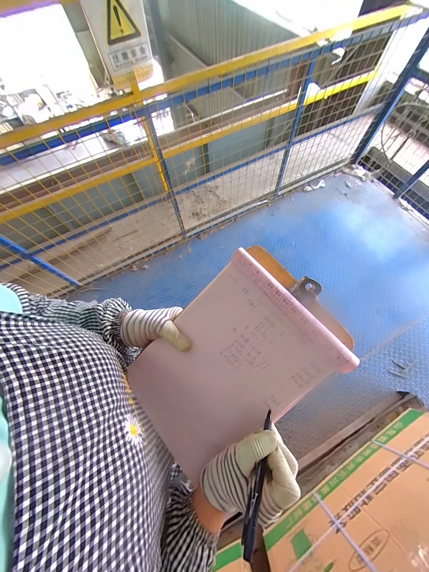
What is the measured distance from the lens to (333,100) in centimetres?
132.9

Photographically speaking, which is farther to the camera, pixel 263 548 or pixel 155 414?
pixel 263 548

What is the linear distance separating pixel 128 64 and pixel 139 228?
3.107 feet

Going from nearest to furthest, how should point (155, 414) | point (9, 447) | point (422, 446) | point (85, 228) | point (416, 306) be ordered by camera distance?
1. point (9, 447)
2. point (155, 414)
3. point (422, 446)
4. point (85, 228)
5. point (416, 306)

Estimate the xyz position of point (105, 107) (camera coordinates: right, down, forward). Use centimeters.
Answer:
(-63.3, -104.3, 114.3)

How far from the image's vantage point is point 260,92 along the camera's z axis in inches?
42.53

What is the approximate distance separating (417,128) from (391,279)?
1.228 metres

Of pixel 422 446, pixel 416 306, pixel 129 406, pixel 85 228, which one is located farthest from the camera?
pixel 416 306

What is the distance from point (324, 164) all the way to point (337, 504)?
2.338 meters

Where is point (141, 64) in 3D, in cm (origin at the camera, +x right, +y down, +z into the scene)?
(-43.5, -132.5, 117.5)

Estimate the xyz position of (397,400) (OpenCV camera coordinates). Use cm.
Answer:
(107.4, 67.4, 115.2)

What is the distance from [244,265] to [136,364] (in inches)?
9.83

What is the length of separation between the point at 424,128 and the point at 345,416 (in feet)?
7.079

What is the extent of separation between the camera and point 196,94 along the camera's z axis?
3.156ft

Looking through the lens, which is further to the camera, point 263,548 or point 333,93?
point 333,93

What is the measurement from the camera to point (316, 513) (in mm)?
835

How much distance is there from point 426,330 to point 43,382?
2.034m

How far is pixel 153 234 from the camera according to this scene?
5.512ft

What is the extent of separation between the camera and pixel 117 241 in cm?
165.7

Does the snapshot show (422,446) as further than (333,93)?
No

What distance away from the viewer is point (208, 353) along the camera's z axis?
0.313 m

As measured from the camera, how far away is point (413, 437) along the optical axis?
2.919 ft

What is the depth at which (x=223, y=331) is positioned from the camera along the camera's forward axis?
1.016 feet
